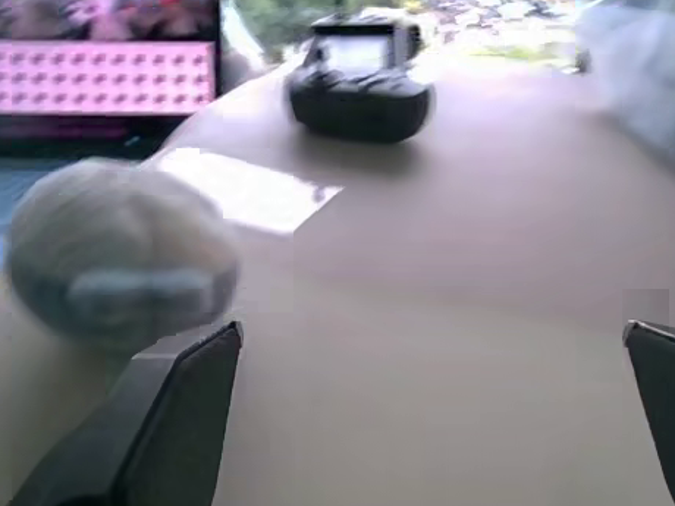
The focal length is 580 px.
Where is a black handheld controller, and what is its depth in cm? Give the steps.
Position in the image: (360, 85)
Opposite edges: (286, 89), (410, 74)
Span in the image = √((410 − 286)² + (89 − 74)²) = 125 px
True span ≈ 8.1 cm
Distance = focal length × true span / span in the image = 580 × 8.1 / 125 = 37.6 cm
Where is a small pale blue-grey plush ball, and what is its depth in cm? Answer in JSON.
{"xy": [116, 250], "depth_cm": 19.8}
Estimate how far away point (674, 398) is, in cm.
8.6
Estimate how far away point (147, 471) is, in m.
0.064
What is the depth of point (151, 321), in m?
0.203
